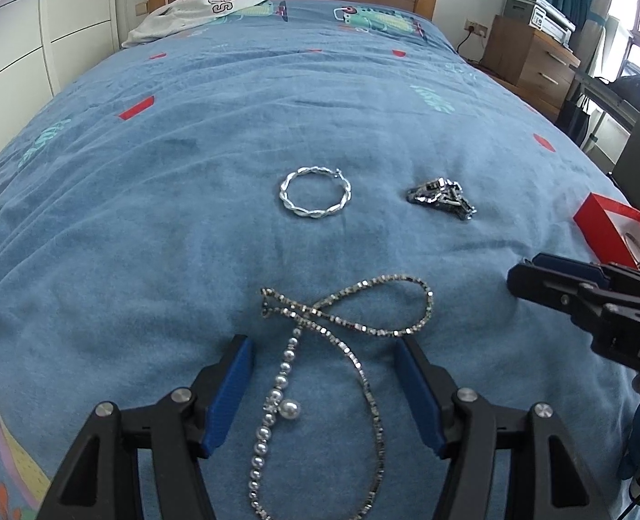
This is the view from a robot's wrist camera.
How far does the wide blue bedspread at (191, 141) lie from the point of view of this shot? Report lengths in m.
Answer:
0.173
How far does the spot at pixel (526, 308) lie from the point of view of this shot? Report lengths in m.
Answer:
0.119
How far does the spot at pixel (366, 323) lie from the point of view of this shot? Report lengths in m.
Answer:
0.111
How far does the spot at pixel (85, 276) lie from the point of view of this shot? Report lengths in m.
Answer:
0.107
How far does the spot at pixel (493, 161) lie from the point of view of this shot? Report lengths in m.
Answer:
0.210
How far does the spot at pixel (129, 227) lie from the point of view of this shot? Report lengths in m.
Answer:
0.127
